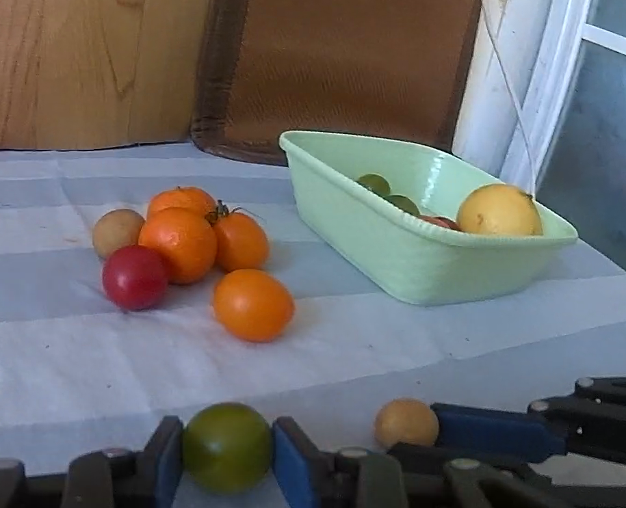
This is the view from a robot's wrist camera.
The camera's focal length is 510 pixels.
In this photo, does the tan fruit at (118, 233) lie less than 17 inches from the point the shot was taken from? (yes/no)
Yes.
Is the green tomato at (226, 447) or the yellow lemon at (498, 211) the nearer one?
The green tomato.
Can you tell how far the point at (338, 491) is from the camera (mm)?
Approx. 98 millimeters.
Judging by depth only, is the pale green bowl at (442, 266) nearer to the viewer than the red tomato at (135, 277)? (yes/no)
No.
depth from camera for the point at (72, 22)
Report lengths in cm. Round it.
Approx. 37 centimeters.
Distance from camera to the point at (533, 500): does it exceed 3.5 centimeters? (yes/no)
Yes.
